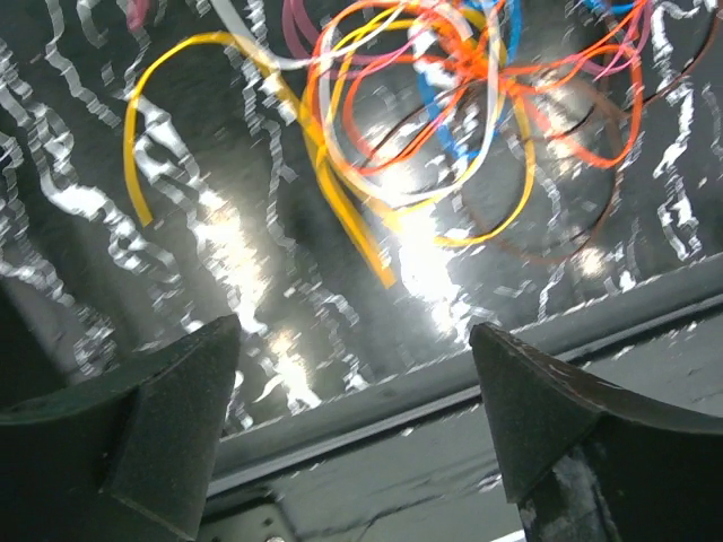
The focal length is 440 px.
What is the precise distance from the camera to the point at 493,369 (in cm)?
13.0

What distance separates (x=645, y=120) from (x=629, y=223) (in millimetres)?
63

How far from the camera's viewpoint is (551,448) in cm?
9.2

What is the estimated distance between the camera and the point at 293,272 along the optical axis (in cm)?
27.1

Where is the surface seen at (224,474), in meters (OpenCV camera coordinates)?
(-0.097, 0.140, 0.307)

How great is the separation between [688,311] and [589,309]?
0.075 m

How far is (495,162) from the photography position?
264mm

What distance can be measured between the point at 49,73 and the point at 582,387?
0.932 ft

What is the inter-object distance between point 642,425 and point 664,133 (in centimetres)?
27.4

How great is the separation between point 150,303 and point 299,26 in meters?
0.182

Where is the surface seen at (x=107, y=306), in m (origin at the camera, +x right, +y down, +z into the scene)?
(-0.155, 0.019, 0.266)

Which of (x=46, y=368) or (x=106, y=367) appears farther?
(x=106, y=367)

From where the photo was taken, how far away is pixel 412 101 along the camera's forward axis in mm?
250

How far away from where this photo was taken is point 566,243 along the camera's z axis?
28.3cm

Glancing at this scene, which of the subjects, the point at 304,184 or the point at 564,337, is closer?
the point at 304,184

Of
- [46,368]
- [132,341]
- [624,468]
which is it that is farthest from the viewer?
[132,341]

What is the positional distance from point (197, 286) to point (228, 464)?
13.1 centimetres

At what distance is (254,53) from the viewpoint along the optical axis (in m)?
0.236

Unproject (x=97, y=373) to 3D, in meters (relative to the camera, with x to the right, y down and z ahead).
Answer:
(-0.168, 0.062, 0.276)

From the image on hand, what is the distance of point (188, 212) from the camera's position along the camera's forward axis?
25.6cm

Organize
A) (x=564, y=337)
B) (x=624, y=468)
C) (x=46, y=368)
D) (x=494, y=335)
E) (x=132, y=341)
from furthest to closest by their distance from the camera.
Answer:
(x=564, y=337) > (x=132, y=341) > (x=46, y=368) > (x=494, y=335) > (x=624, y=468)

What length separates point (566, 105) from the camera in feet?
0.850

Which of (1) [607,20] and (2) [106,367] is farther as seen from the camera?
(2) [106,367]
